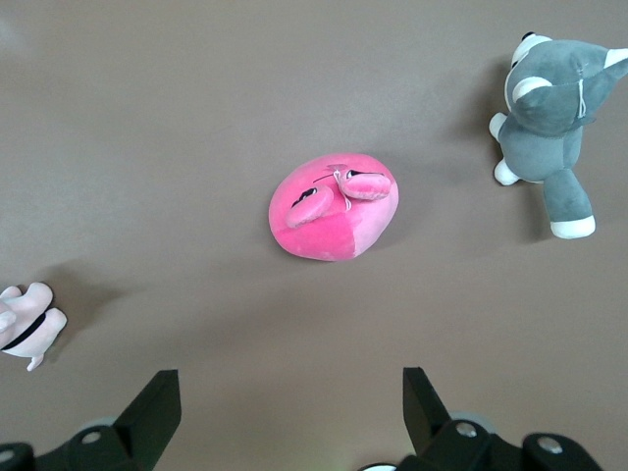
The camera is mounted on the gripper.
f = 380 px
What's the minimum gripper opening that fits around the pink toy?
17.9 centimeters
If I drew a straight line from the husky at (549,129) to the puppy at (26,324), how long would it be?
80.6 centimeters
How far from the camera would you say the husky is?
47.9 centimeters
